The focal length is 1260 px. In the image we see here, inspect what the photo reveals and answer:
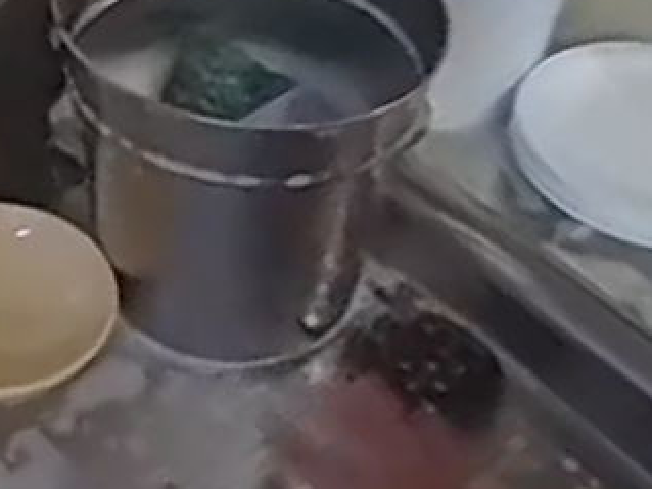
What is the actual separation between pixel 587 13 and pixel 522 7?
117 mm

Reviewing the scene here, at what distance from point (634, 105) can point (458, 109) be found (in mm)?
114

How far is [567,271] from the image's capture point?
0.76 m

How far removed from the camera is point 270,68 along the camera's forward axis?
772mm

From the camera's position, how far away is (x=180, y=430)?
2.339ft

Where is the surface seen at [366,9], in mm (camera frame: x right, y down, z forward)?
(22, -134, 744)

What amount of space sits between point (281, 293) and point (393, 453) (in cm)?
13.2

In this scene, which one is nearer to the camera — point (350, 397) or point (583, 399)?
point (350, 397)

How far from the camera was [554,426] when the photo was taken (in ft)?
2.45

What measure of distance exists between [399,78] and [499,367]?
7.14 inches

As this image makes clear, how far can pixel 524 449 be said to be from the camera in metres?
0.73

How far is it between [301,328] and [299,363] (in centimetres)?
2.1

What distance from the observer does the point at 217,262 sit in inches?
28.50

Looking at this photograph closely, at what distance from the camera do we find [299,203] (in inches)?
28.34

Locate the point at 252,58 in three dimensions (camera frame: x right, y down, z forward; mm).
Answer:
(-45, -112, 771)

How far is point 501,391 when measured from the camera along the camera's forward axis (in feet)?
2.49

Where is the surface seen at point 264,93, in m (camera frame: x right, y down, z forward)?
(-0.038, -0.090, 0.767)

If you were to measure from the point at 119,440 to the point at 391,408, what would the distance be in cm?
15.5

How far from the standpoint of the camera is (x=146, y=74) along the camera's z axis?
0.75m
